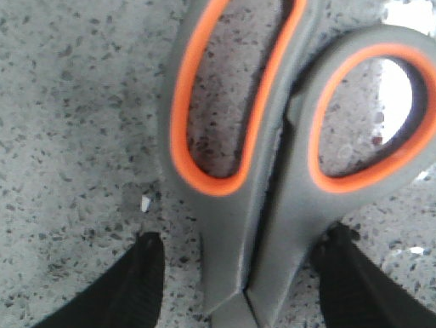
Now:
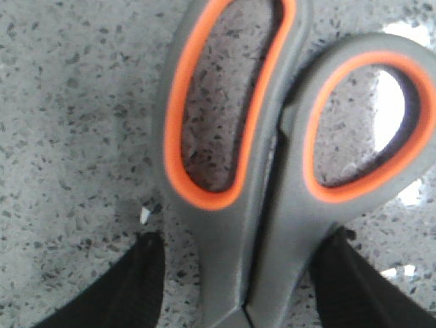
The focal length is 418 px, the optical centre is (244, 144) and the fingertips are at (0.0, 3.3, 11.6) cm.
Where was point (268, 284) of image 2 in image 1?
[270, 271]
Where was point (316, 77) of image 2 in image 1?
[325, 67]
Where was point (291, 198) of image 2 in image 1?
[295, 188]
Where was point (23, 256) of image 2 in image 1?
[29, 248]
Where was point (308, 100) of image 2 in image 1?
[315, 91]
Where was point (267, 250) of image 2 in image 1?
[270, 236]
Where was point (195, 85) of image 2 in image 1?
[201, 75]
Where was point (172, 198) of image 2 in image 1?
[177, 184]
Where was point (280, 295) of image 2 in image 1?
[281, 281]
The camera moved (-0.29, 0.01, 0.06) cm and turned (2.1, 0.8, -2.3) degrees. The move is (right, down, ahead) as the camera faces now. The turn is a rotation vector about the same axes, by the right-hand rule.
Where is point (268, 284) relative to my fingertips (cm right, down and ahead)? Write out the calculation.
Match in image 1: (270, 271)
Lens distortion: small
Corrected for the turn = (270, 271) rotated by (-2.1, -0.8, 2.3) degrees = (259, 289)
Parallax in x = 259 - 268 = -9 px, too small to triangulate
Estimated depth ≈ 12.1 cm
Right of the camera = (x - centre x) · depth / focal length = (268 - 244) · 12.1 / 418 = 0.7 cm
Down from the camera = (y - centre y) · depth / focal length = (284 - 144) · 12.1 / 418 = 4.1 cm
From the fingertips = (right, down, depth) - fingertips = (0.7, 4.1, 12.1) - (0.0, 3.3, 11.6) = (0.7, 0.8, 0.5) cm
Between the fingers? yes
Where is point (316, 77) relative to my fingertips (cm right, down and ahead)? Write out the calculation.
Match in image 1: (325, 67)
Lens distortion: small
Corrected for the turn = (325, 67) rotated by (-2.1, -0.8, 2.3) degrees = (321, 86)
Parallax in y = 86 - 77 = 9 px, too small to triangulate
Estimated depth ≈ 11.3 cm
Right of the camera = (x - centre x) · depth / focal length = (316 - 244) · 11.3 / 418 = 1.9 cm
Down from the camera = (y - centre y) · depth / focal length = (77 - 144) · 11.3 / 418 = -1.8 cm
From the fingertips = (right, down, depth) - fingertips = (1.9, -1.8, 11.3) - (0.0, 3.3, 11.6) = (1.9, -5.1, -0.3) cm
Between the fingers? no
